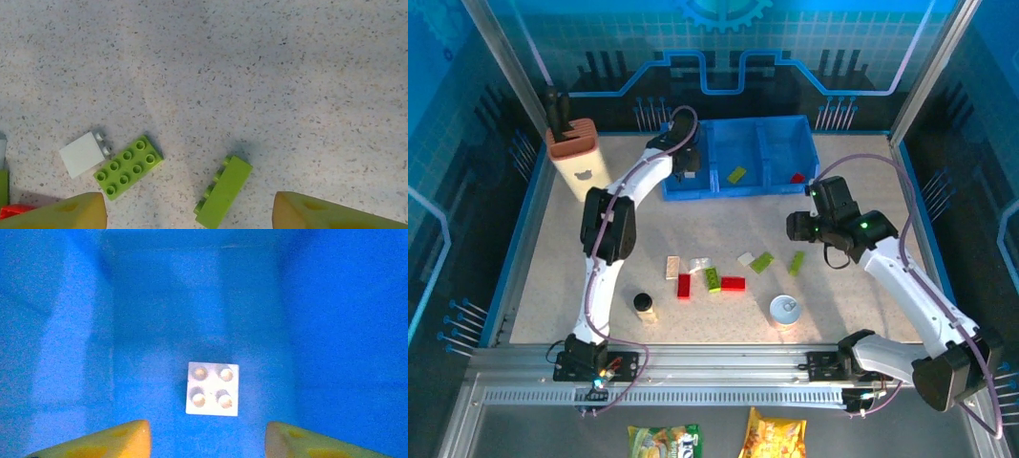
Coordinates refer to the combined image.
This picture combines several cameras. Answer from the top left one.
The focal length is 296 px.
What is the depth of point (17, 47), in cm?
33.1
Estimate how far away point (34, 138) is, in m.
0.310
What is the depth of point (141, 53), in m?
0.310
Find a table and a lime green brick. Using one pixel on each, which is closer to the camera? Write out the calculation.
Table: at (281, 65), depth ≈ 28.8 cm
Lime green brick: at (223, 193), depth ≈ 24.6 cm
Comparison: 24.6 < 28.8
Closer to the camera: lime green brick
